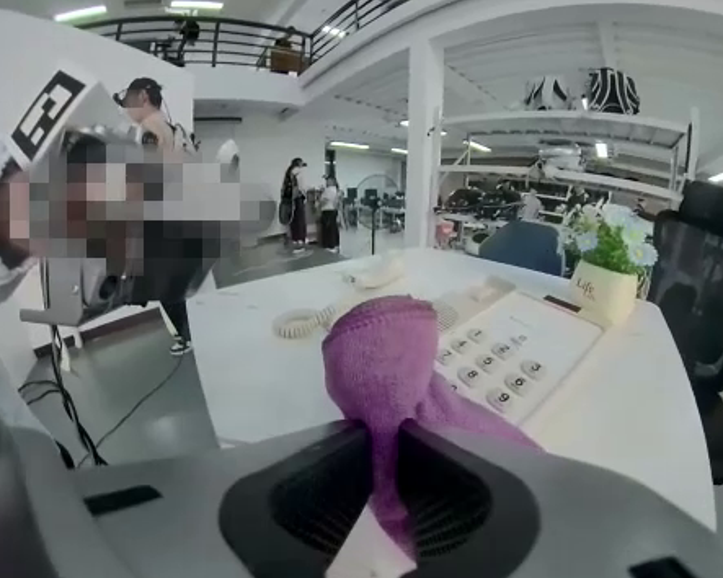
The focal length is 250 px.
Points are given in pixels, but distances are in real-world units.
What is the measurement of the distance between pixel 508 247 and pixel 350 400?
4.169ft

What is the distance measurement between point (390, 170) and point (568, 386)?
6.128 m

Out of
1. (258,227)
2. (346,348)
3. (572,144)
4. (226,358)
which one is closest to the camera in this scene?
(346,348)

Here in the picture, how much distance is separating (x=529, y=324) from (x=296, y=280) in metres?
0.438

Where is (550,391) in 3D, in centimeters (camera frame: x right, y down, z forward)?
(12.4, 6.8, 12.7)

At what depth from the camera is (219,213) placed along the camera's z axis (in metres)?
0.131

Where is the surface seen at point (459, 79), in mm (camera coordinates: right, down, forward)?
(1226, -2841, 2572)

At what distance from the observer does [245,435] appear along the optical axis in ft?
0.538

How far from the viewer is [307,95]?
3338 millimetres

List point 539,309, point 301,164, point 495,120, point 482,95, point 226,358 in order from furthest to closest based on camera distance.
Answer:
point 301,164, point 482,95, point 495,120, point 226,358, point 539,309

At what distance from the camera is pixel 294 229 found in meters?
4.462

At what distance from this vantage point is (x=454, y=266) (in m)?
0.587

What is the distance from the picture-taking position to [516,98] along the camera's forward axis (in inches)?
110.38

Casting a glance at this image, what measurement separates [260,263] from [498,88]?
14.217 ft

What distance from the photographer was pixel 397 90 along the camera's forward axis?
10.229 ft

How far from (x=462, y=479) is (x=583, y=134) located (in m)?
2.549

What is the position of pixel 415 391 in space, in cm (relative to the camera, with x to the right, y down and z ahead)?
(2.2, 4.3, 9.7)

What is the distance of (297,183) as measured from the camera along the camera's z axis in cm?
414.0

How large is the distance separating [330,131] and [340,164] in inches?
29.81

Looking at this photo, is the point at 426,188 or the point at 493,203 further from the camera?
the point at 426,188

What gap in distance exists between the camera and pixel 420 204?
2.193 m

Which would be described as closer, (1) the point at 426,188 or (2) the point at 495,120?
(2) the point at 495,120
